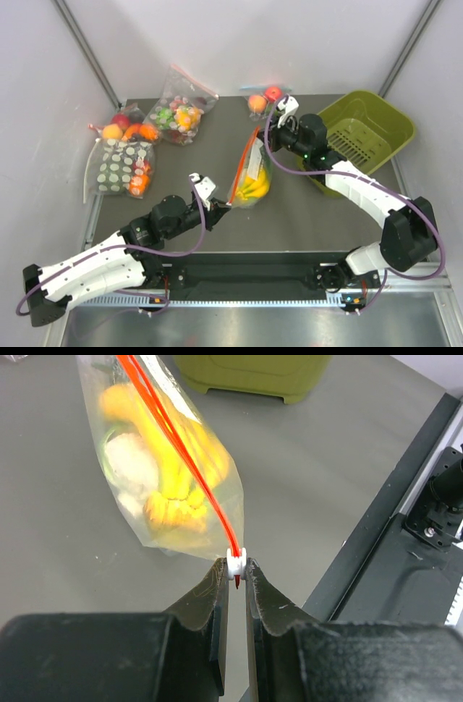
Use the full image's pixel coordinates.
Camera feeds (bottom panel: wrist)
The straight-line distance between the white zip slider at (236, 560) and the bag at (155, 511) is 4.2 in.
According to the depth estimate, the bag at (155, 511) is 8.7 in from the camera.
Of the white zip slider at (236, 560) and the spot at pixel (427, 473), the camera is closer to the white zip slider at (236, 560).
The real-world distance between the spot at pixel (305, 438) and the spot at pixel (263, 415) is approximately 3.0 in.
